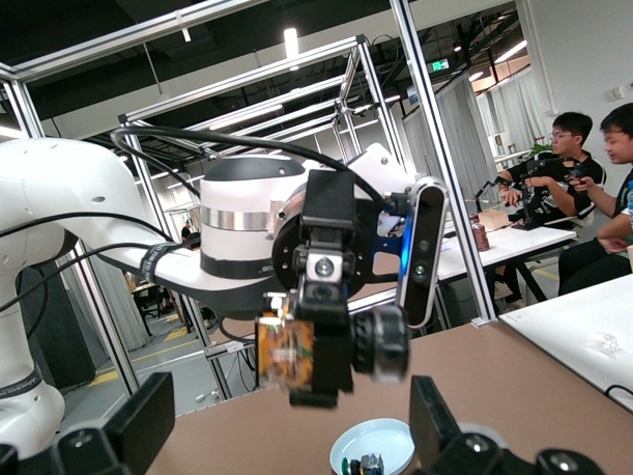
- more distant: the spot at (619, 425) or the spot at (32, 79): spot at (32, 79)
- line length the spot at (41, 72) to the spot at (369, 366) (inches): 54.7
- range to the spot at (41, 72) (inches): 46.9
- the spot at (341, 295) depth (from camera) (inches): 9.8
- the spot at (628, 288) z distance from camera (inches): 46.2
